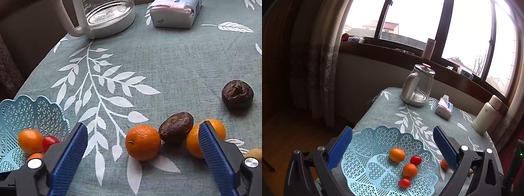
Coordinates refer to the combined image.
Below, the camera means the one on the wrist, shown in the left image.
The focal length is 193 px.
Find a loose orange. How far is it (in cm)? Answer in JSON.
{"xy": [143, 142], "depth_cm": 19.2}
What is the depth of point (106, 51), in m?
0.400
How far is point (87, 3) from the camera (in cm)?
43.2
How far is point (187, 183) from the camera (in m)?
0.172
